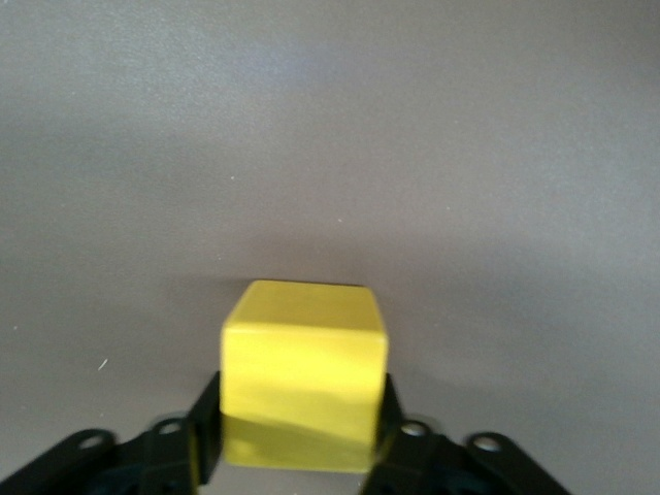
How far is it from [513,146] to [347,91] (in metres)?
0.067

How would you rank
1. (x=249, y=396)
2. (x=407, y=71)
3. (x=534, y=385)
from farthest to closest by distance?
(x=534, y=385) > (x=407, y=71) > (x=249, y=396)

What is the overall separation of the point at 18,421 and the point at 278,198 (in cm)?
15.4

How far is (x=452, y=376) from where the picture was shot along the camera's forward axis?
0.564 feet

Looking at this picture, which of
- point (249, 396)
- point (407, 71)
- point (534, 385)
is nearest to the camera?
point (249, 396)

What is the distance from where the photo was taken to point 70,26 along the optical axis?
14.4 cm

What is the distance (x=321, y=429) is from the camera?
12.5 centimetres

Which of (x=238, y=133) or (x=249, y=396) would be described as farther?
(x=238, y=133)

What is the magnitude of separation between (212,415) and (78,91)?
12.8cm

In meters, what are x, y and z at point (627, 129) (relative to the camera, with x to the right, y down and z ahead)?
(0.113, -0.046, 0.152)

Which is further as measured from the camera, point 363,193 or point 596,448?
point 596,448

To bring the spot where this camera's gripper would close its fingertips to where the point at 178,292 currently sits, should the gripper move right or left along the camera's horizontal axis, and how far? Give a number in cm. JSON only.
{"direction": "left", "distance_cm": 5.3}

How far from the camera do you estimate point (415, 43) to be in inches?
5.74

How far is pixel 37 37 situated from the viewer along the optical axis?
14.5 cm

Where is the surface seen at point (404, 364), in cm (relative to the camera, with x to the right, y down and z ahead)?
(3.1, 4.9, 17.1)

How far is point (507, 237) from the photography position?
160 millimetres

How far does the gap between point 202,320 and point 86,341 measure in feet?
0.170

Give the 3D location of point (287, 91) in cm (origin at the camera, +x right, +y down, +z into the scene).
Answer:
(-1.7, -5.9, 14.9)

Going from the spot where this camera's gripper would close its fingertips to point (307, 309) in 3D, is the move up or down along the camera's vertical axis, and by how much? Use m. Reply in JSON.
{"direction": "up", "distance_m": 0.039}

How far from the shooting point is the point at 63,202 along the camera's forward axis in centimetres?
15.7

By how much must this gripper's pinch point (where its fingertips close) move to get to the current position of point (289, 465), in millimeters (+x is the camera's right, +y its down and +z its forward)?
(-3, 10, -37)

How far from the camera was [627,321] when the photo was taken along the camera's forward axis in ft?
0.548

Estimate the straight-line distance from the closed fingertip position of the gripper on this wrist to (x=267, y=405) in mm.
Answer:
43

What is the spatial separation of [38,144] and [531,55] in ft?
0.623

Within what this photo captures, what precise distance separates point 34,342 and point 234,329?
110mm

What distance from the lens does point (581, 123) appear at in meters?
0.151

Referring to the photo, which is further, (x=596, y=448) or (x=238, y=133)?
(x=596, y=448)
